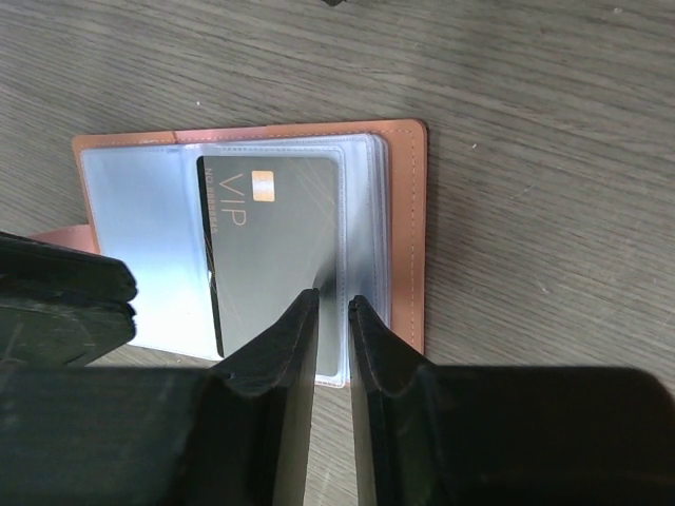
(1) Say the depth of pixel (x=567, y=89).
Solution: 0.117 metres
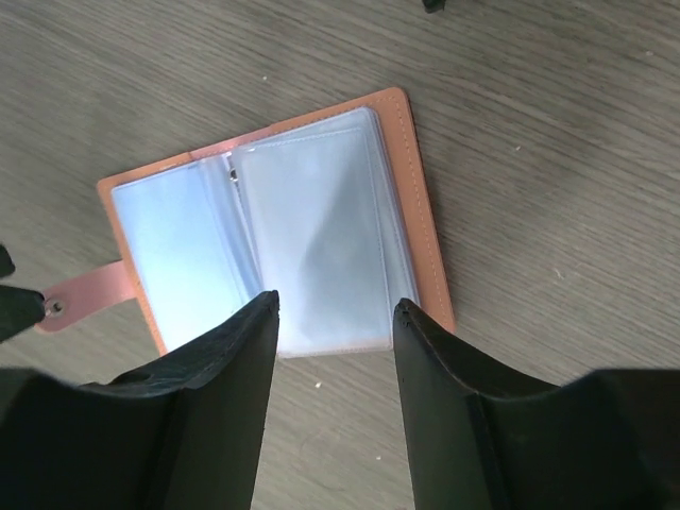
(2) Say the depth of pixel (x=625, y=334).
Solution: 0.162 metres
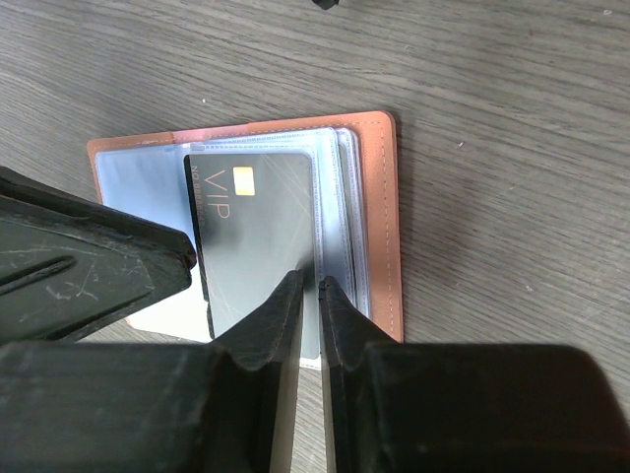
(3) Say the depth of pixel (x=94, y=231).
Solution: 0.121 metres
